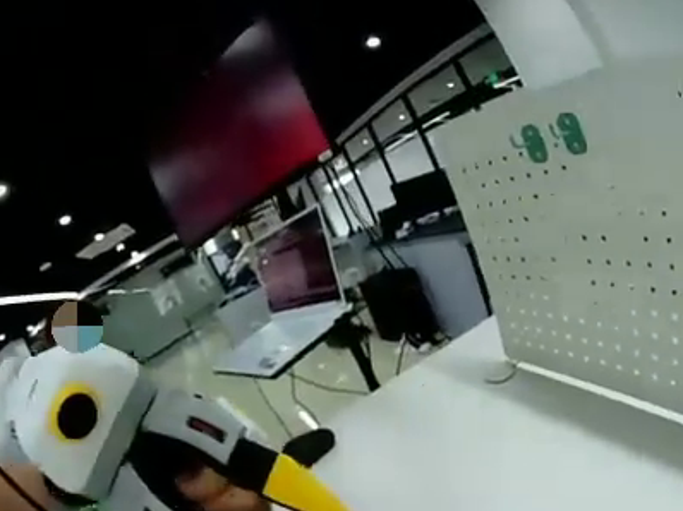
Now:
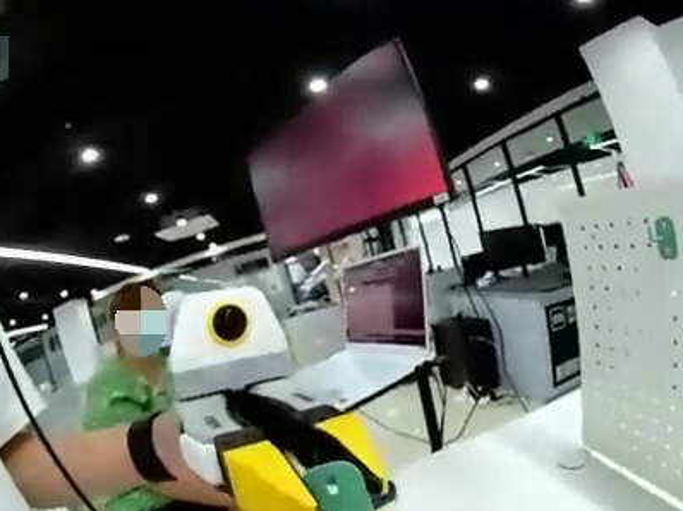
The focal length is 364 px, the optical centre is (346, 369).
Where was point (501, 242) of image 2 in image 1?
[412, 191]
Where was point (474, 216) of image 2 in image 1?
[385, 172]
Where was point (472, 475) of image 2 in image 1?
[405, 407]
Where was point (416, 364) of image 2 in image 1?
[335, 318]
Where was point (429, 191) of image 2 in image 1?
[314, 152]
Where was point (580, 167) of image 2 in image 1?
[483, 106]
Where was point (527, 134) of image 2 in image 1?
[427, 83]
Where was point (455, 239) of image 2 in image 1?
[369, 197]
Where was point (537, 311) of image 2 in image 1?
[458, 249]
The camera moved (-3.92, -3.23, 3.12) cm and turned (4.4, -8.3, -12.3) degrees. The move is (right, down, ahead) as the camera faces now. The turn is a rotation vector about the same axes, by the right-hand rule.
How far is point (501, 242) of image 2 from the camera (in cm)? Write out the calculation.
Match in image 1: (412, 191)
Lens distortion: too large to triangulate
Depth by eye ≈ 258.8 cm
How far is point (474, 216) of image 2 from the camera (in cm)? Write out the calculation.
Match in image 1: (385, 172)
Lens distortion: too large to triangulate
Depth by eye ≈ 481.0 cm
